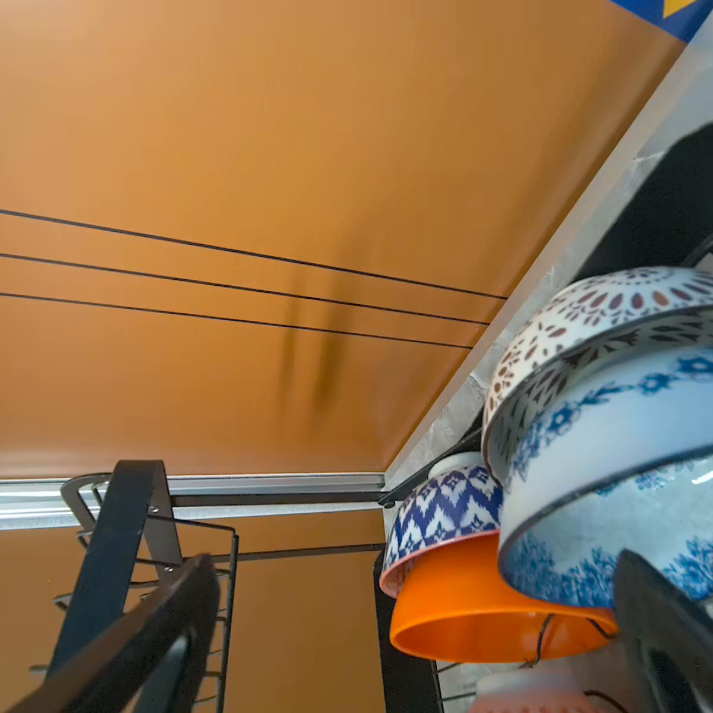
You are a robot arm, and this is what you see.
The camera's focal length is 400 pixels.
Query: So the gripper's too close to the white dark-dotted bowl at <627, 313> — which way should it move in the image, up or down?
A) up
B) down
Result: B) down
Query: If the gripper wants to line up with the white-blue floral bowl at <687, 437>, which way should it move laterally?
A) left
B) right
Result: B) right
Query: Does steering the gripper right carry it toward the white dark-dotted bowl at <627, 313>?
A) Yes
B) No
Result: A) Yes
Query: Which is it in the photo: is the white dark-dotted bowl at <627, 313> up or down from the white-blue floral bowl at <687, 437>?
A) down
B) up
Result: B) up
